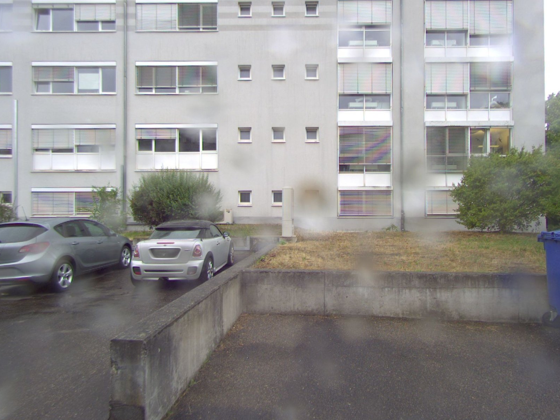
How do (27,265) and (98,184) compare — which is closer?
(27,265)

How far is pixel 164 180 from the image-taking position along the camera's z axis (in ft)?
43.3

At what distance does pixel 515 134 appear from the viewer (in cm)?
1752

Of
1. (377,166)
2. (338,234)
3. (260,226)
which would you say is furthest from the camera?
(377,166)

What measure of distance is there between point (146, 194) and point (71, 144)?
7.84 metres

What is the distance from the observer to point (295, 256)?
22.5 feet

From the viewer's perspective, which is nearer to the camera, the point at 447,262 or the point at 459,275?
the point at 459,275

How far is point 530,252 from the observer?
7.36 m

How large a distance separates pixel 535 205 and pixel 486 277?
30.8 feet

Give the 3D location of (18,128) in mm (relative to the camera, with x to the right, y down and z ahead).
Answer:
(-13102, -3929, 17140)

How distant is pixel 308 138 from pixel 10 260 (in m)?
13.6

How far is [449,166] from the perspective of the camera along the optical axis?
17542mm

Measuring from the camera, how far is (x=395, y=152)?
1744 cm

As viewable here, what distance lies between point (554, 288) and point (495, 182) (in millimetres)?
9073

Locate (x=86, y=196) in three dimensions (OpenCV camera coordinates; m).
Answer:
(-9.75, -0.66, 17.29)

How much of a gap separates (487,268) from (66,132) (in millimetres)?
18930

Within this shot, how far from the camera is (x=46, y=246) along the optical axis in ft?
22.0

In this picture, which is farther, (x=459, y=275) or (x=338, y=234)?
(x=338, y=234)

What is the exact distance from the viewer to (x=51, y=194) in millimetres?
17229

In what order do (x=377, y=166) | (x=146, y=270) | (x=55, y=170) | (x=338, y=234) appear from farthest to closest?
(x=377, y=166)
(x=55, y=170)
(x=338, y=234)
(x=146, y=270)

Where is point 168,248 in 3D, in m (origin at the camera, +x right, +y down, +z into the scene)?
(-2.29, 0.76, 7.03)

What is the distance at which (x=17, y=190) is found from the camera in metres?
17.1

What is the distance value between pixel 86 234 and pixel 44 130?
12.5m
